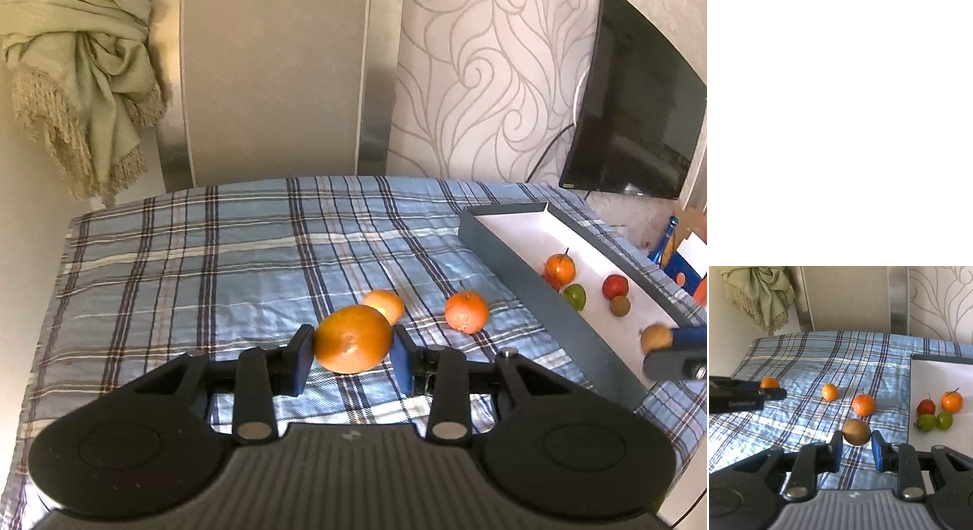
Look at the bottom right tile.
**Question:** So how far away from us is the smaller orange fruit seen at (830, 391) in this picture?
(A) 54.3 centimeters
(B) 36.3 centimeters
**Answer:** (B)

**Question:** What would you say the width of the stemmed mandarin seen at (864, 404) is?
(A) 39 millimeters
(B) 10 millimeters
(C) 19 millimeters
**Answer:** (A)

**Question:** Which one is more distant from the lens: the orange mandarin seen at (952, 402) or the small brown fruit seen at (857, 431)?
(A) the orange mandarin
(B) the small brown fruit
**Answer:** (A)

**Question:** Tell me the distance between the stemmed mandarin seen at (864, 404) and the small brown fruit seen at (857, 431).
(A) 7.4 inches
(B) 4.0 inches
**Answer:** (A)

